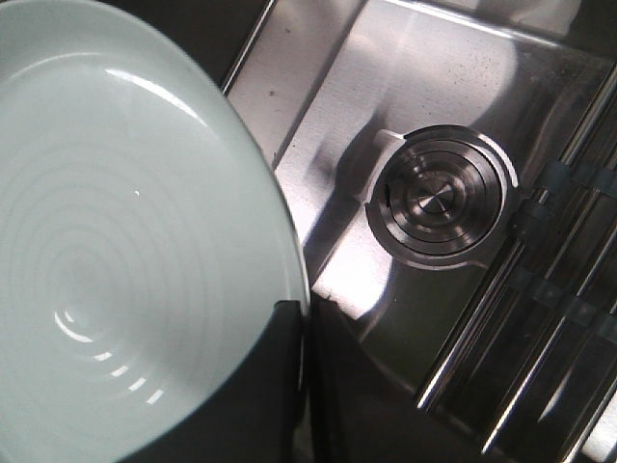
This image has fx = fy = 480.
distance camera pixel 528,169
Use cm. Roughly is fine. 46 cm.
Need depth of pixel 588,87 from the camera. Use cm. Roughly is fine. 45 cm.
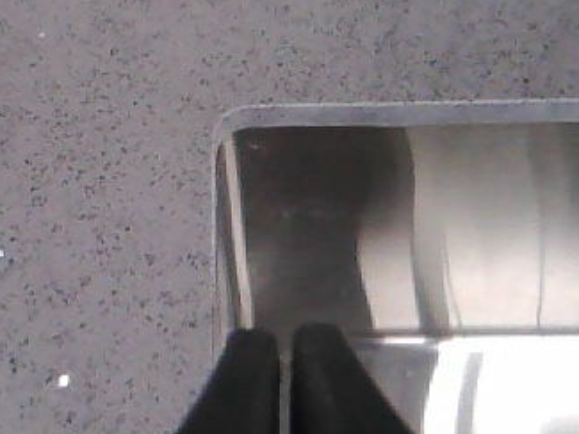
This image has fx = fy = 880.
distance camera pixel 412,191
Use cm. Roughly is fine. 45 cm.
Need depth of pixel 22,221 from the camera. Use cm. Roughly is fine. 35 cm.
